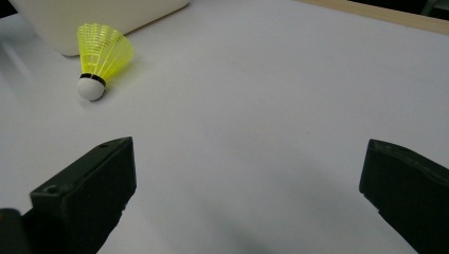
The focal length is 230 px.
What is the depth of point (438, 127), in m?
0.190
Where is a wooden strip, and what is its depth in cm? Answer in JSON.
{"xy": [426, 23], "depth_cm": 30.2}
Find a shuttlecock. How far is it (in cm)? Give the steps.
Pixel: (106, 50)
Edges: (105, 25), (105, 86)
Apparent size = 86 - 25 = 61 px
True size ≈ 6.8 cm
Distance from the camera = focal length × true size / apparent size = 230 × 6.8 / 61 = 25.6 cm
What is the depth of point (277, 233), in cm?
15.2
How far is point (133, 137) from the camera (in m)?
0.222
